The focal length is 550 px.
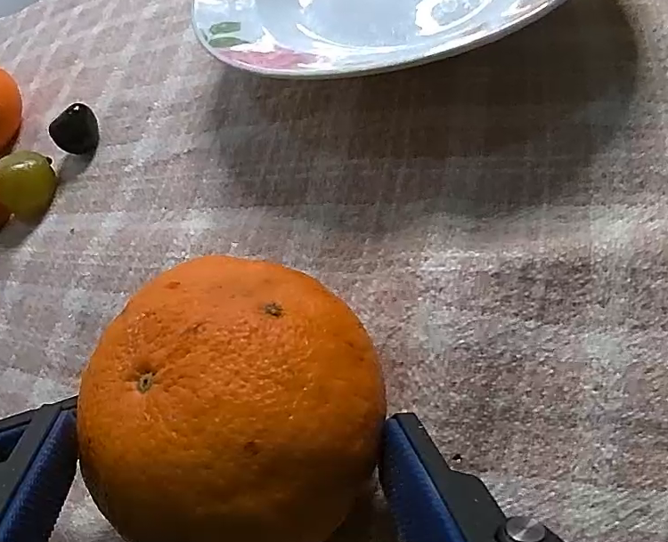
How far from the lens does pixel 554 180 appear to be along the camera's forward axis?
15.7 centimetres

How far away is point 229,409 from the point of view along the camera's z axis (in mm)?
96

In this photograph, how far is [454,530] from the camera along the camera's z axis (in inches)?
3.16

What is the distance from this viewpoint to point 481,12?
0.18 meters

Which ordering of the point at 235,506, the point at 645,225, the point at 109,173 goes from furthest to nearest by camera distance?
1. the point at 109,173
2. the point at 645,225
3. the point at 235,506

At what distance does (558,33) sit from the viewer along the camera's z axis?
0.18 m

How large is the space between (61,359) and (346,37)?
0.17 m

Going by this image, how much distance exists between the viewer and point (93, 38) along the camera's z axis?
0.32 m

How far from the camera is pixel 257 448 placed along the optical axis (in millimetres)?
94

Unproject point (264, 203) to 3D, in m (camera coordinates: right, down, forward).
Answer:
(-0.025, -0.024, 0.195)

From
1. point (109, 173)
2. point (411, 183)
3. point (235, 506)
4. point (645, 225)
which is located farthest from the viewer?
point (109, 173)

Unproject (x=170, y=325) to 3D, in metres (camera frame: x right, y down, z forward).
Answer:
(-0.033, 0.011, 0.107)

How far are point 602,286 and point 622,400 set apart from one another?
31mm

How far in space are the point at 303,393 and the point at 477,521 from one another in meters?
0.04

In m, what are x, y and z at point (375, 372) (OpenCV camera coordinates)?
(0.009, 0.022, 0.116)

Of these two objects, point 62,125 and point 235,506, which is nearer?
point 235,506

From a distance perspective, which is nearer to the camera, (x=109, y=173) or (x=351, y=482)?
(x=351, y=482)

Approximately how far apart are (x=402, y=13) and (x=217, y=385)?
173 millimetres

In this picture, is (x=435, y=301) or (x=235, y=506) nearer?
(x=235, y=506)

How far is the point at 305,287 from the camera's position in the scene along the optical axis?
0.12 metres

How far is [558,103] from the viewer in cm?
16.8

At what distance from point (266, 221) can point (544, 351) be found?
0.337 ft

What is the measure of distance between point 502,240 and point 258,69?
0.313ft
